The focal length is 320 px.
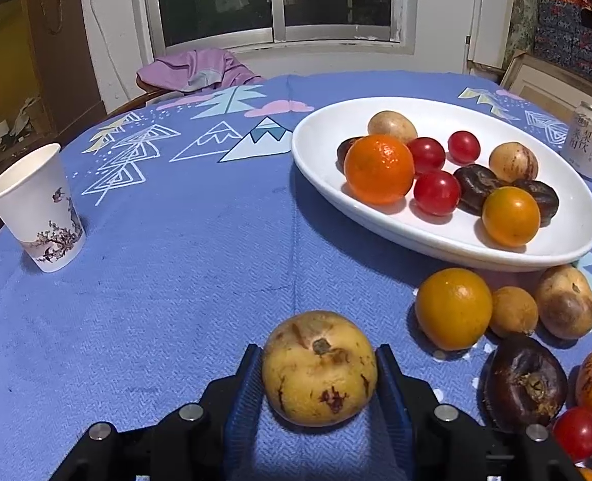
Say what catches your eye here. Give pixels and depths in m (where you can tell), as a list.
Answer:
- paper cup (38, 208)
- yellow spotted fruit (320, 367): 0.097 m
- blue tablecloth (180, 267): 0.188 m

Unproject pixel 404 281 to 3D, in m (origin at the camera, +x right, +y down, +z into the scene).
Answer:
(0.060, 0.022, 0.167)

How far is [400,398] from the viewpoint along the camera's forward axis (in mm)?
80

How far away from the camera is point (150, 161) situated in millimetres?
315

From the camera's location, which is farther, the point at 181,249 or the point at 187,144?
the point at 187,144

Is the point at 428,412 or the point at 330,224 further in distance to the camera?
the point at 330,224

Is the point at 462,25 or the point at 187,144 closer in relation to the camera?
the point at 187,144

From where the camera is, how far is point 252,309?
0.525 ft

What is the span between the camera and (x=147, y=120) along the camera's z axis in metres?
0.425

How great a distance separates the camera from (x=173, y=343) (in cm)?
14.7

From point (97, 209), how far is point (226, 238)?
15.6cm

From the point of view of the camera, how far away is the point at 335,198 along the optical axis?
165 mm

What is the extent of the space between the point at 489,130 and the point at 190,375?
35.1 cm

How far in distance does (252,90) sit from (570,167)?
17.22 inches

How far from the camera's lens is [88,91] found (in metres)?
0.981

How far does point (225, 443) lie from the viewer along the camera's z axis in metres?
0.066

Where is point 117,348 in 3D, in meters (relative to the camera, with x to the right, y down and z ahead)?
(-0.100, 0.056, 0.145)

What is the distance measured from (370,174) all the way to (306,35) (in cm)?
135.8
